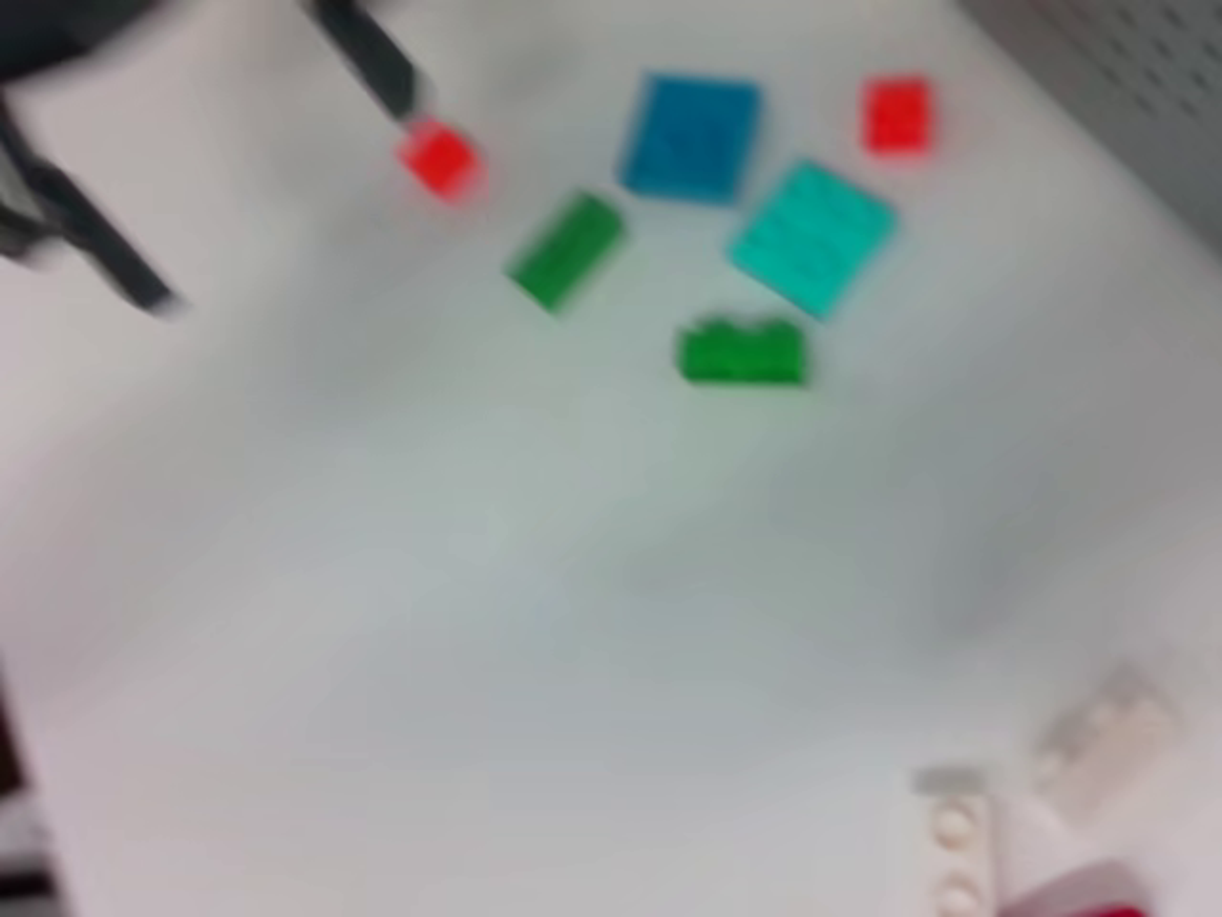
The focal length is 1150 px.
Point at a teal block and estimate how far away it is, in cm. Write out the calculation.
Pixel: (812, 235)
Endpoints: (773, 287), (855, 186)
Apparent size = sqrt((855 - 773)**2 + (287 - 186)**2) = 130 px
Real size ~ 3.3 cm
Depth = focal length * real size / apparent size = 1150 * 3.3 / 130 = 29.2 cm
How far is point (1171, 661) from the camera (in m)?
0.25
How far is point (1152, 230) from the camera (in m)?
0.28
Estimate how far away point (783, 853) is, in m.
0.26
